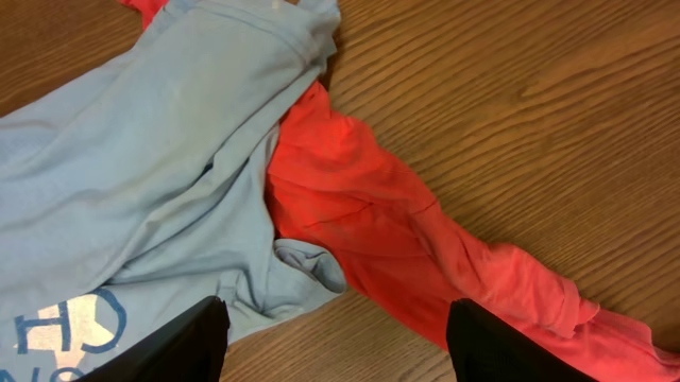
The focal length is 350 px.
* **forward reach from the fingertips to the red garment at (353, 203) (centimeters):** 18
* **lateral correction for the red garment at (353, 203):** right
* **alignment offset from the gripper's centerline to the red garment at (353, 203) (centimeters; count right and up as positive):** (1, -6)
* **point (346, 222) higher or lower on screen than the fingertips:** higher
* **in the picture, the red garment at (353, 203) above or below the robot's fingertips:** above
